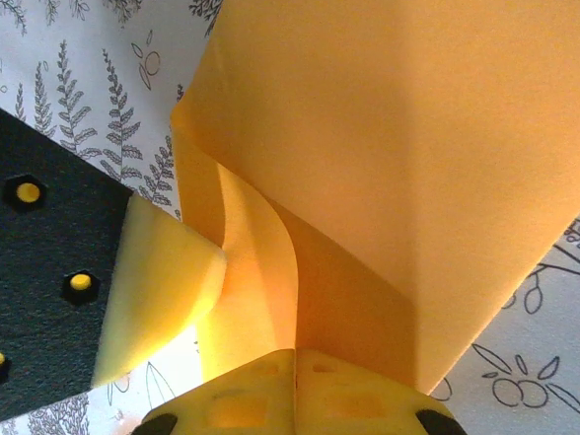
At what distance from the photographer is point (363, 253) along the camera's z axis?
0.085 meters

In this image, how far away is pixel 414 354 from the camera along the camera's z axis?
79 millimetres

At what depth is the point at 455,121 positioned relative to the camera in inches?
2.94

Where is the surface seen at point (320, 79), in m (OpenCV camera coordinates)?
(0.007, -0.032, 0.090)

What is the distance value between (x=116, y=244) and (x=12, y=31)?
168mm

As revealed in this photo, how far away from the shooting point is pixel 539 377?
0.224ft

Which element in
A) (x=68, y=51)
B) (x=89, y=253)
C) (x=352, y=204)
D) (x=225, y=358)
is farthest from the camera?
(x=68, y=51)

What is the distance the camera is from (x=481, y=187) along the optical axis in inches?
2.85

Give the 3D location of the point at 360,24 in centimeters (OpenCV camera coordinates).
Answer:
(1.5, -4.2, 8.4)

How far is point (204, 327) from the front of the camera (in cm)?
11.1

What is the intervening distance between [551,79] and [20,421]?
23.7cm

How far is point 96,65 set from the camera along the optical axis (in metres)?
0.140

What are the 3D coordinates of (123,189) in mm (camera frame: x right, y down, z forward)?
(-29, -5, 67)

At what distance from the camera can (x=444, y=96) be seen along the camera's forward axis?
75 mm

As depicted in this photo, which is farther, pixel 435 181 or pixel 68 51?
pixel 68 51

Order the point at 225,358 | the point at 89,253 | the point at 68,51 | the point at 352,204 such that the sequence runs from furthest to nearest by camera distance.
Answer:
the point at 68,51, the point at 225,358, the point at 352,204, the point at 89,253

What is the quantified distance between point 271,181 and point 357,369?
4.8cm

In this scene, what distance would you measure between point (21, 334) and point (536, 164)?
0.091 metres

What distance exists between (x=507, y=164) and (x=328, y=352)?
5.5 centimetres

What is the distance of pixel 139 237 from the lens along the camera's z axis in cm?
6.9

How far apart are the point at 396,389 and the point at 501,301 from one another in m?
0.026

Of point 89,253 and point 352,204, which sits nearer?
point 89,253
